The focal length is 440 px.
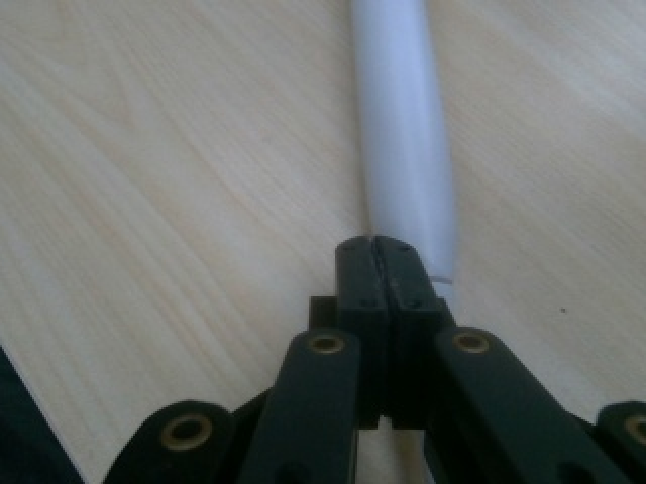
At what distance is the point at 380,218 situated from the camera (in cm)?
12.4

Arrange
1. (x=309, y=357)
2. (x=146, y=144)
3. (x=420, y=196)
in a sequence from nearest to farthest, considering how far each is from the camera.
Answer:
(x=309, y=357) → (x=420, y=196) → (x=146, y=144)

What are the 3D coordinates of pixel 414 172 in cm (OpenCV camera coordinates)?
(2.7, -2.0, 12.8)

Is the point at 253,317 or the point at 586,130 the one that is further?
the point at 586,130

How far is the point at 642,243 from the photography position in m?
0.14

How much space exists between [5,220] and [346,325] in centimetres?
11.3

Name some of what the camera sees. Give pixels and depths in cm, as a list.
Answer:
- roll (402, 132): 13.1 cm

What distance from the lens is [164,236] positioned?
13.0 cm

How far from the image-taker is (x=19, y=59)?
15.2 centimetres

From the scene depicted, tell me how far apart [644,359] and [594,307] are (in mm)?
19

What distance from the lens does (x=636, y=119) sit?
0.501ft

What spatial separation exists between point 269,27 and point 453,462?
15.4 cm

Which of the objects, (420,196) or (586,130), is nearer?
(420,196)

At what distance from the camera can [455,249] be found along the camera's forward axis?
129 millimetres

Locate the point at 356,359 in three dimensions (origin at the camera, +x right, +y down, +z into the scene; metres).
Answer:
(0.005, 0.018, 0.065)

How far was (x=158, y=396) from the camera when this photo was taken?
0.371 feet

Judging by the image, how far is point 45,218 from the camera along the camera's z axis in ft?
0.43

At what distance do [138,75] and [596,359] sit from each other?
0.17 meters
